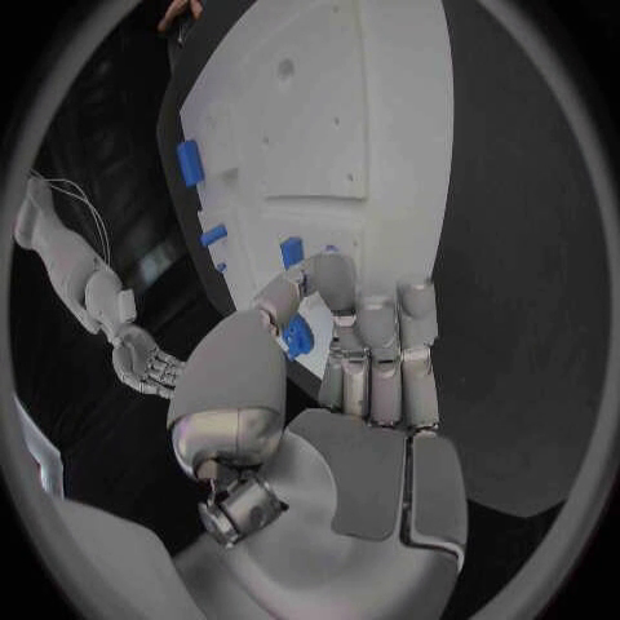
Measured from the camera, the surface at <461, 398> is twelve centimetres away.
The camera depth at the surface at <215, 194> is twenty-three centimetres.
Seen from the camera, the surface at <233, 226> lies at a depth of twenty-one centimetres.
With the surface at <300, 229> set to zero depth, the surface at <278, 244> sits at three centimetres.
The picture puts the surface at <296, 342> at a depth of twenty-three centimetres.
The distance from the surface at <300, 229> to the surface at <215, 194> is nineteen centimetres.
